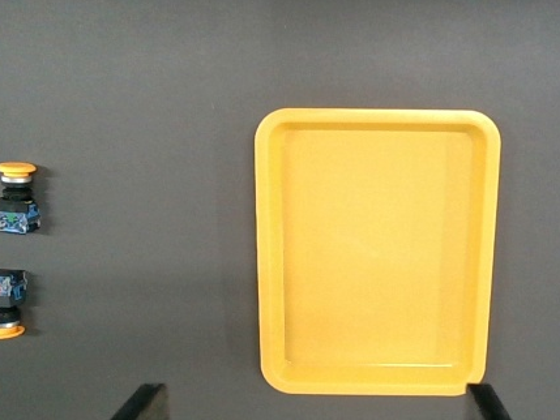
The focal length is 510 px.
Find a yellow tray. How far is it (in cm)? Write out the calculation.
Pixel: (376, 248)
Edge pixels: (374, 394), (378, 109)
Size in pixels = √((378 - 374)² + (394 - 109)²) = 285 px
True size ≈ 33.5 cm
Distance from the camera = focal length × true size / size in pixels = 510 × 33.5 / 285 = 59.9 cm
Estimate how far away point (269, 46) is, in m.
0.555
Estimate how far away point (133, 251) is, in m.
0.605
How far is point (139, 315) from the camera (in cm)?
62.1
